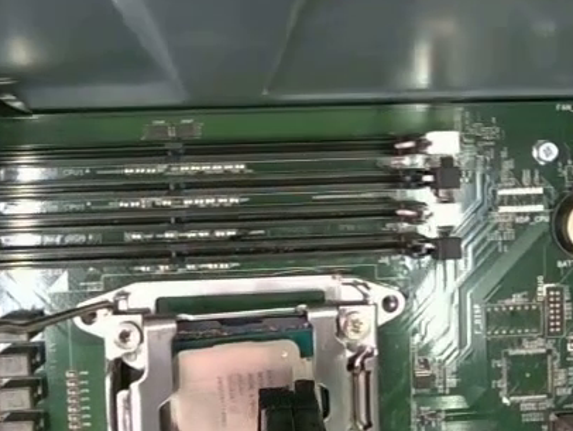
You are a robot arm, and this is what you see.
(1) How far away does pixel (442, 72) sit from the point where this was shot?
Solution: It's about 13 centimetres away.
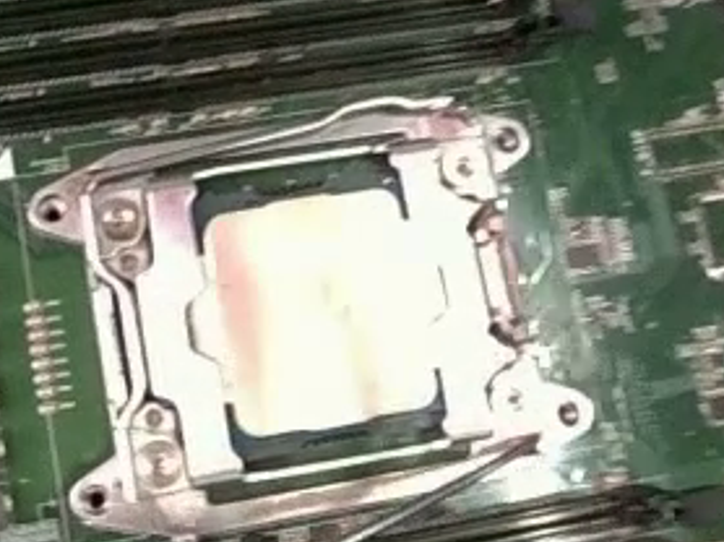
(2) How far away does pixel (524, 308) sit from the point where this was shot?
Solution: It's about 21 centimetres away.
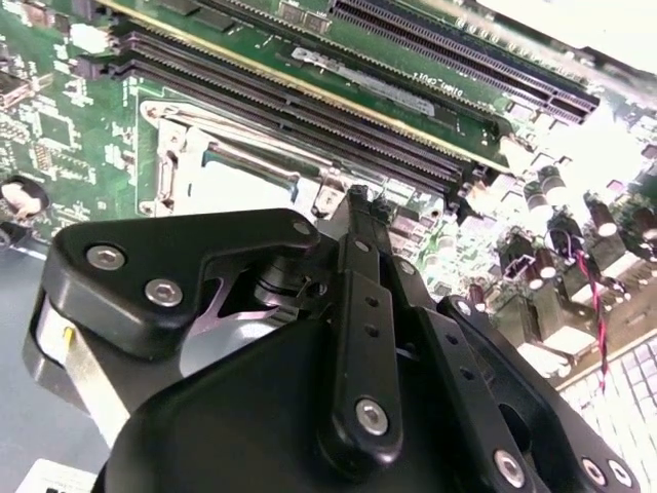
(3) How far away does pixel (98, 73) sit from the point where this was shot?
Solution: It's about 14 centimetres away.
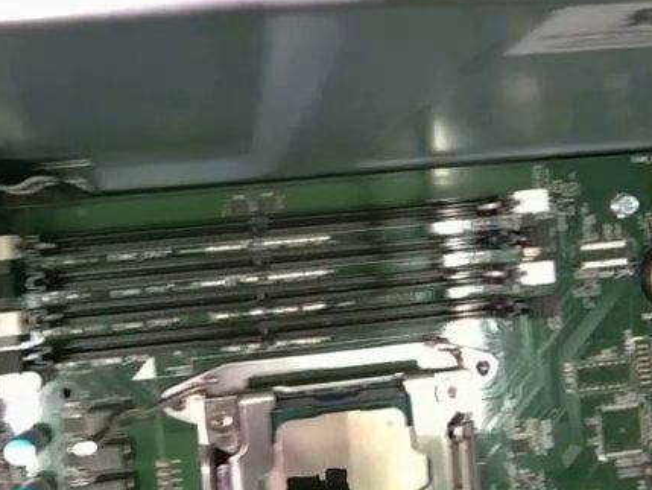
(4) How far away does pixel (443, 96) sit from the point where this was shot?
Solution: It's about 11 centimetres away.
